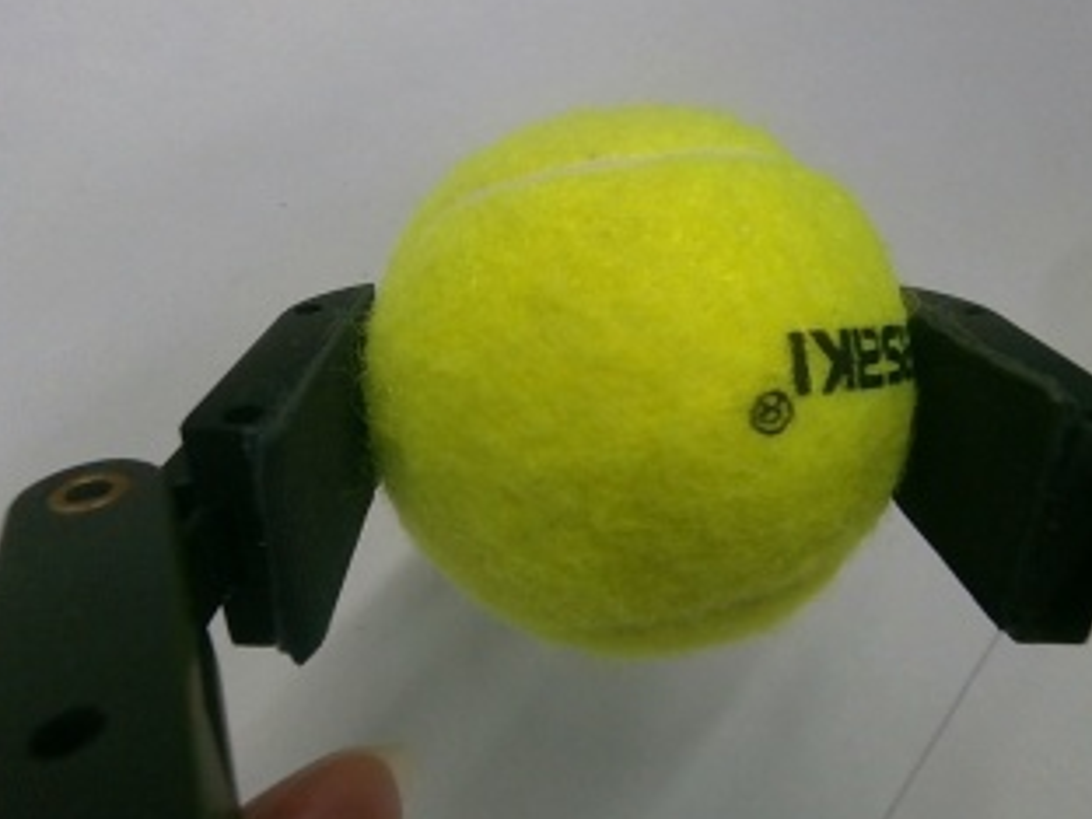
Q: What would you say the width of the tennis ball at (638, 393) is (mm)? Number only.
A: 66
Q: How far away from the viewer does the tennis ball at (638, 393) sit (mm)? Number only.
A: 78
